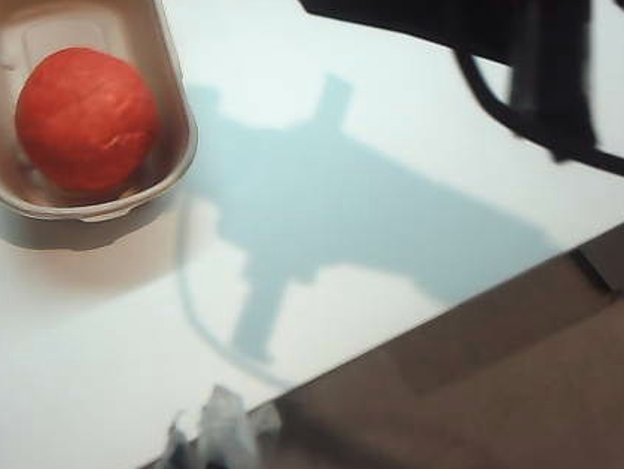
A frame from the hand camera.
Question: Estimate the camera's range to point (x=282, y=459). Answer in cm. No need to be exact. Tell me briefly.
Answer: Point (x=282, y=459) is at a depth of 113 centimeters.

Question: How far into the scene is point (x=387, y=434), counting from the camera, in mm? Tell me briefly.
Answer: Seen from the camera, point (x=387, y=434) lies at a depth of 1181 millimeters.

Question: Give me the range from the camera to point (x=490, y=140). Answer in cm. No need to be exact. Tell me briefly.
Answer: The camera sees point (x=490, y=140) at a depth of 46 centimeters.

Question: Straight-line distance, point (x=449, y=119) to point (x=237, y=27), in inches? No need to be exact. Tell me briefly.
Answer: The Euclidean distance from point (x=449, y=119) to point (x=237, y=27) measures 6 inches.

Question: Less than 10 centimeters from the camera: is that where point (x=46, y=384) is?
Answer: no

